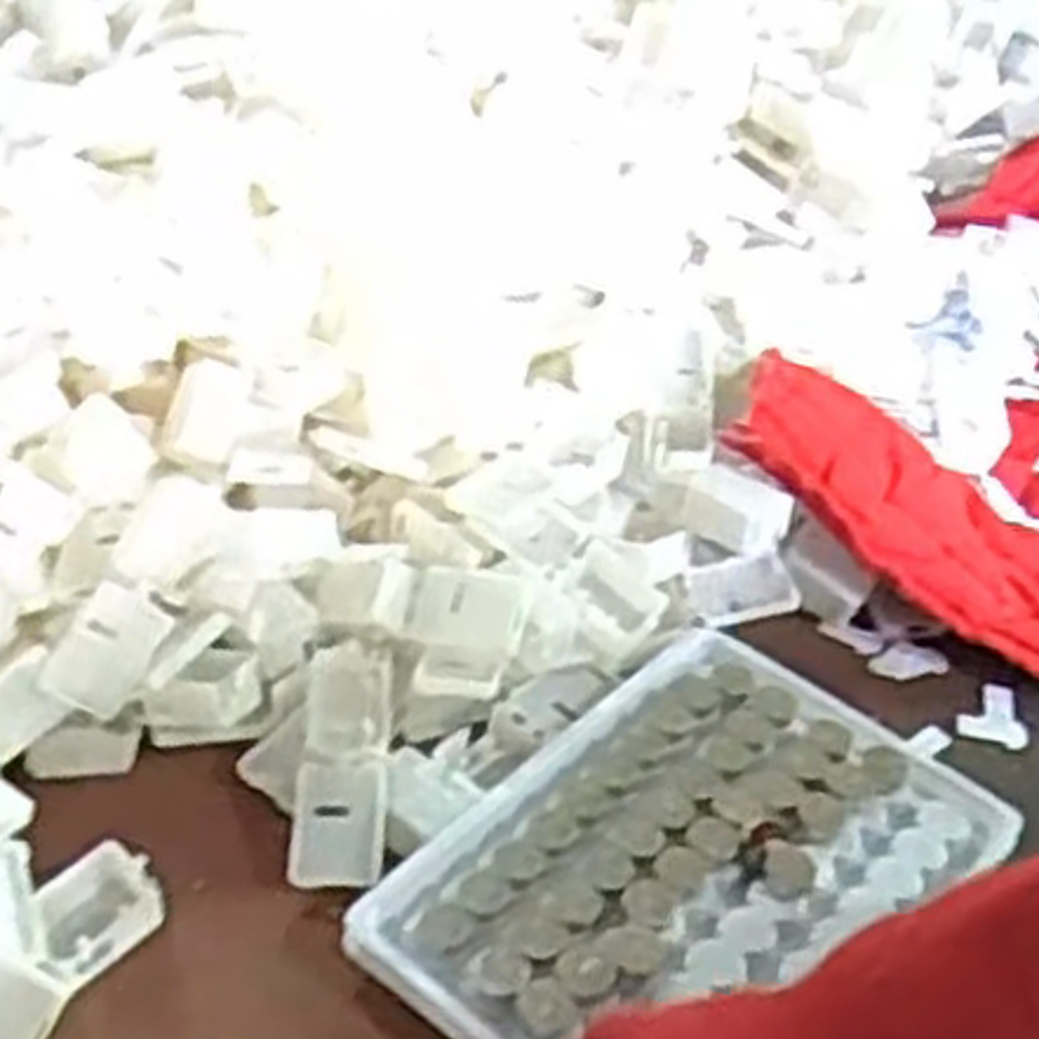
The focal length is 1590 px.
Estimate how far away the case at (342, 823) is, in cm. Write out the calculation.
Edges: (337, 759), (336, 890)
Physical size ≈ 2.9 cm
Size in the image = √((337 - 336)² + (890 - 759)²) = 131 px
Distance from the camera = focal length · physical size / size in the image = 1590 · 2.9 / 131 = 35.2 cm
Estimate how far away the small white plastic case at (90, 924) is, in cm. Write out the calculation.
Edges: (42, 963), (156, 877)
Physical size ≈ 3.0 cm
Size in the image = √((156 - 42)² + (963 - 877)²) = 143 px
Distance from the camera = focal length · physical size / size in the image = 1590 · 3.0 / 143 = 33.4 cm
